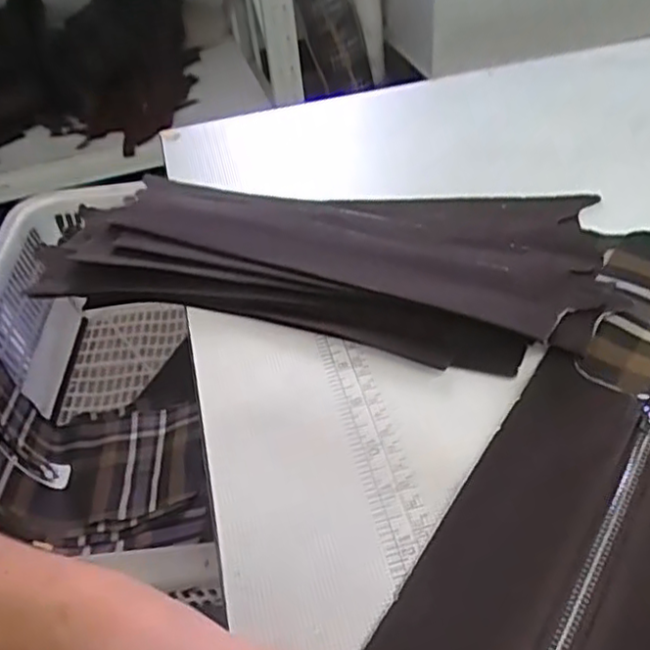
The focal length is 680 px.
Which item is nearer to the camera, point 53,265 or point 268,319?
point 268,319

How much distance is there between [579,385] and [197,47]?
91.12 inches

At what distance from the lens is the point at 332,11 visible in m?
2.42

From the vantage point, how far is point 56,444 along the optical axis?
624mm

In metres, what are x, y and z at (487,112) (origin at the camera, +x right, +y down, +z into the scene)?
(0.156, -0.205, 0.654)

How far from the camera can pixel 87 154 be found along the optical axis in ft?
5.47

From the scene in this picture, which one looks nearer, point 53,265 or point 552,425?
point 552,425

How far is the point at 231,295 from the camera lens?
1.249ft

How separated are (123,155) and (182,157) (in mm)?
1228

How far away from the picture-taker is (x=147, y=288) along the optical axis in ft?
1.27

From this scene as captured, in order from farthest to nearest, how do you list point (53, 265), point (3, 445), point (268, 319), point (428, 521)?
point (3, 445)
point (53, 265)
point (268, 319)
point (428, 521)

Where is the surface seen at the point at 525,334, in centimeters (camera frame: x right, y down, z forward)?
(10.2, 0.5, 34.4)

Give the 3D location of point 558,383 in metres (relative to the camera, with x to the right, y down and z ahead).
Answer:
(0.114, 0.029, 0.332)

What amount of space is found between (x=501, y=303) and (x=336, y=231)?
0.11m

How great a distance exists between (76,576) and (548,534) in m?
0.18

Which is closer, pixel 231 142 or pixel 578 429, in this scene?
pixel 578 429

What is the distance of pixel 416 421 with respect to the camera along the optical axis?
0.32 meters

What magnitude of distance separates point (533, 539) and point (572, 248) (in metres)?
0.20

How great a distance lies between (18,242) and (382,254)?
1.317 ft

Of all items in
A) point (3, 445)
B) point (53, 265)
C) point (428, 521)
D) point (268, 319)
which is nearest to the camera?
point (428, 521)

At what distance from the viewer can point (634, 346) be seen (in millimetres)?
347

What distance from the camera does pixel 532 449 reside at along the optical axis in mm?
305

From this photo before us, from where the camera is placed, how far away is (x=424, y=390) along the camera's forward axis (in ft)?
1.10
